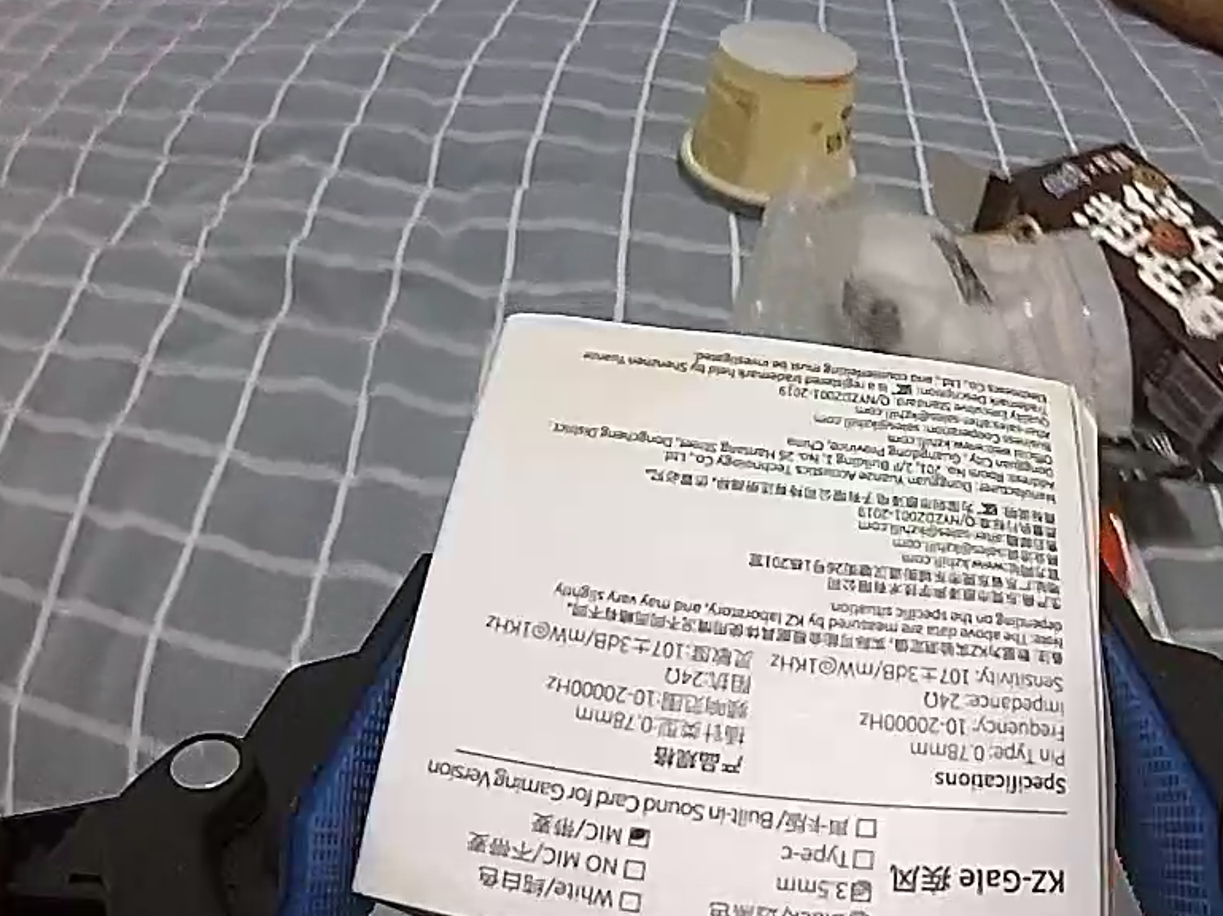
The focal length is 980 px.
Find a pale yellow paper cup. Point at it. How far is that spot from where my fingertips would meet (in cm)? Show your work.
Where the fingertips would meet: pixel (749, 586), depth ≈ 13.1 cm
Pale yellow paper cup: pixel (780, 86), depth ≈ 42.3 cm
Forward = object depth − fingertip depth = 42.3 − 13.1 = 29.2 cm
Right of the fingertips ≈ 1.3 cm
Down from the fingertips ≈ -14.3 cm
Straight-line distance = √(forward² + right² + down²) = √(29.2² + 1.3² + (-14.3)²) = 32.5 cm
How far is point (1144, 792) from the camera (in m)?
0.08
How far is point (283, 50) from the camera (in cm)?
51.4
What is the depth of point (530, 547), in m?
0.10
